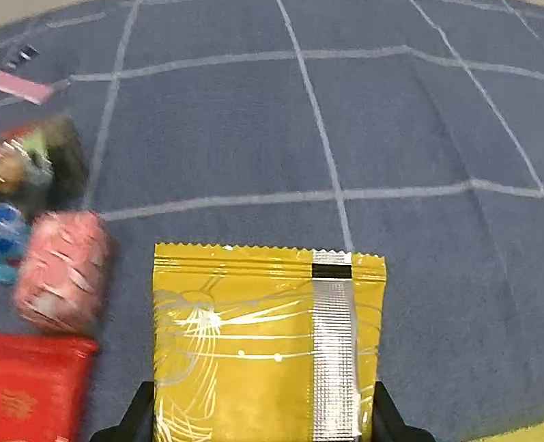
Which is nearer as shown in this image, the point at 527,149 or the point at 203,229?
the point at 203,229

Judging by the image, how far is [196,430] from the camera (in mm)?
95

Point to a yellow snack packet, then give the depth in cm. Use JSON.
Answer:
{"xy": [263, 406], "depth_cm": 9.8}

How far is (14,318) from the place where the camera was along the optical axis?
0.532 ft

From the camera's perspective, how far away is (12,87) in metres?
0.276

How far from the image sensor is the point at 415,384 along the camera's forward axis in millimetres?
144

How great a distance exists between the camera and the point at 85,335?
0.153 meters

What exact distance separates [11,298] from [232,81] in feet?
0.588

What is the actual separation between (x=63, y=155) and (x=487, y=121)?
243 mm

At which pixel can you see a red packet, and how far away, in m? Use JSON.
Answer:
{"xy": [24, 406], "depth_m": 0.128}

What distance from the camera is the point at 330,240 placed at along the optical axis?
0.184 metres

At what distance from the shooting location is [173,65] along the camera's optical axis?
0.889ft

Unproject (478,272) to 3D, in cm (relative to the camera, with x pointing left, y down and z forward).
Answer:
(-9.3, 2.1, 17.4)

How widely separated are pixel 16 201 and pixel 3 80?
189mm

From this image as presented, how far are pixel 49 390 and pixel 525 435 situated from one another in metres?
0.187

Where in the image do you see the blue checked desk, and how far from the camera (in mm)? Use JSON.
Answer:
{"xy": [468, 244], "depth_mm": 183}

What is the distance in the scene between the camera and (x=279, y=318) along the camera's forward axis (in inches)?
4.45

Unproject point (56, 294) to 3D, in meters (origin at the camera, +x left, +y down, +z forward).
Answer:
(0.082, 0.026, 0.144)

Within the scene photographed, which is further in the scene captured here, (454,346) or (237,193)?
(237,193)

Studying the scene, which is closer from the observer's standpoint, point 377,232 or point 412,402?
point 412,402

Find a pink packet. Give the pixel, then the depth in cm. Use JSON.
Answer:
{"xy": [61, 281], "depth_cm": 14.7}
